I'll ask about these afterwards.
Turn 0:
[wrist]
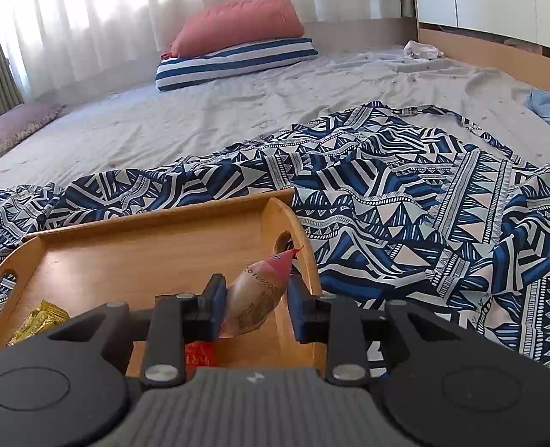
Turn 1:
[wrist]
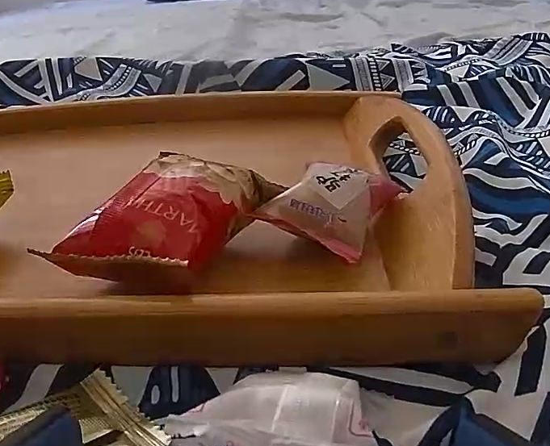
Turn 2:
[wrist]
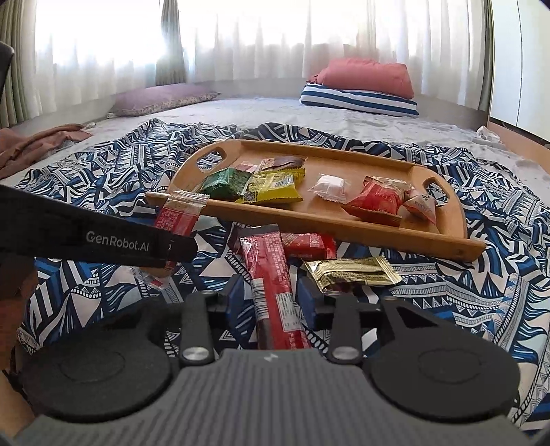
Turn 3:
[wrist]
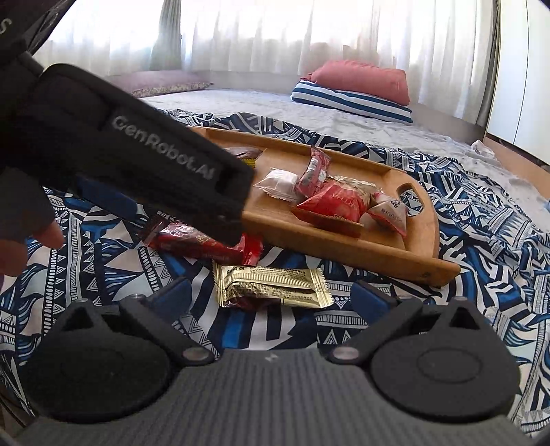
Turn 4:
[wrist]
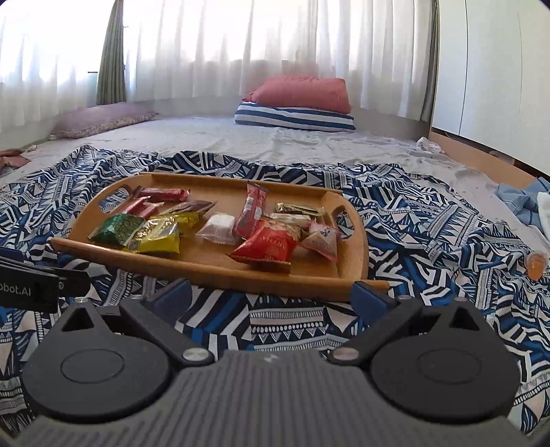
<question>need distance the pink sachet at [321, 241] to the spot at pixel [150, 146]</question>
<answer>69.6 cm</answer>
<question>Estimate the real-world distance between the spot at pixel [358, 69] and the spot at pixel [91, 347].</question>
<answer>179.2 cm</answer>
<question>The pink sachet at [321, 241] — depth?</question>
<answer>27.2 cm</answer>
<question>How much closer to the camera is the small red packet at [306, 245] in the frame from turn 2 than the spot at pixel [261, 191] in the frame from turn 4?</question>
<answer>18.3 cm</answer>
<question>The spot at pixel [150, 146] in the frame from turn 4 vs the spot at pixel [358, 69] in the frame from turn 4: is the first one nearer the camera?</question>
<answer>yep</answer>
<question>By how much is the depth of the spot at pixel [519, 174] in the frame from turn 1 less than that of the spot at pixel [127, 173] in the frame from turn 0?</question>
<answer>18.4 cm</answer>
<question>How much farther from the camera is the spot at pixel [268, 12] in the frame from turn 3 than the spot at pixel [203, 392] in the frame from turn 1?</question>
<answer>110.2 cm</answer>
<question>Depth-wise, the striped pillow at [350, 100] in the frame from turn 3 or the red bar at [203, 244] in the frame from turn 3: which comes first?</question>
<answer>the red bar</answer>
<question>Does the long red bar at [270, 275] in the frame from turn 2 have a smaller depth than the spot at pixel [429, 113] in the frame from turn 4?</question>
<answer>yep</answer>
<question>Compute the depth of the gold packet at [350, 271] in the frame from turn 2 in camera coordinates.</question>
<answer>18.5 cm</answer>
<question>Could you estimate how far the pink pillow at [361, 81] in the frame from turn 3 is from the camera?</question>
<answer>111.9 cm</answer>
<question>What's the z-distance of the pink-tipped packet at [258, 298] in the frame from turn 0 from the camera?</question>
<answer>13.2 cm</answer>
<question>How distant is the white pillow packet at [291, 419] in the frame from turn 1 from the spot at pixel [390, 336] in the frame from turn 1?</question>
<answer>5.7 cm</answer>
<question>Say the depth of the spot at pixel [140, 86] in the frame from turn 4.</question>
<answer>150.1 cm</answer>
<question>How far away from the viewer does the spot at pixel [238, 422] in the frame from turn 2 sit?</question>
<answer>3.6 cm</answer>
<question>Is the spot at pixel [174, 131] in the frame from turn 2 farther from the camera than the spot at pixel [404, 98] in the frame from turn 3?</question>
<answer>nope</answer>
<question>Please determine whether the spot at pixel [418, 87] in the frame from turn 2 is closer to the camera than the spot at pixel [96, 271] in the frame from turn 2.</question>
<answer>nope</answer>
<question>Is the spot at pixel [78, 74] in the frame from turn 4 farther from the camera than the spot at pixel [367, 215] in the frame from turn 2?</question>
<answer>yep</answer>
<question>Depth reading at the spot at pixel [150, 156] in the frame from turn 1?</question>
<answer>33.7 cm</answer>
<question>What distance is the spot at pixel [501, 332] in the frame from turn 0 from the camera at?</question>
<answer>19.0 cm</answer>
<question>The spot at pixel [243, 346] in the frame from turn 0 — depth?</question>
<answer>22.5 cm</answer>
